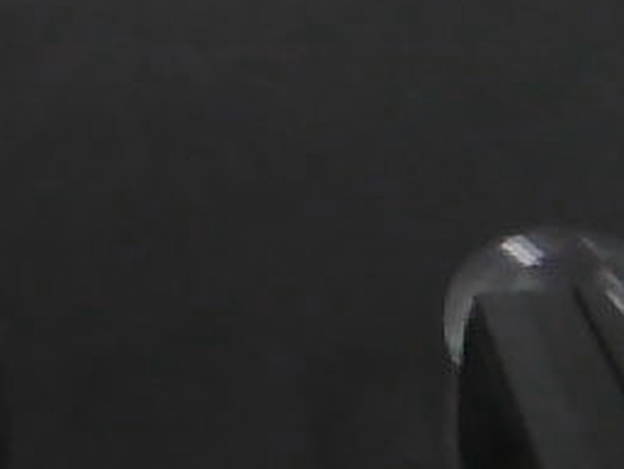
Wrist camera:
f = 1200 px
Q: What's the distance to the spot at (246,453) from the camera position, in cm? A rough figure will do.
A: 36 cm.
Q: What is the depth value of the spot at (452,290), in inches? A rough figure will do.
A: 15 in.
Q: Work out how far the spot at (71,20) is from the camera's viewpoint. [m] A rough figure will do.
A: 0.46 m.
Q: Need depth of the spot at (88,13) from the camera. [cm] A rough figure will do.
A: 47 cm.
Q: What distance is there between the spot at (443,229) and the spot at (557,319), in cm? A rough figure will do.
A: 30 cm.
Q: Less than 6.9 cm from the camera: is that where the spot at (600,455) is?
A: Nope.
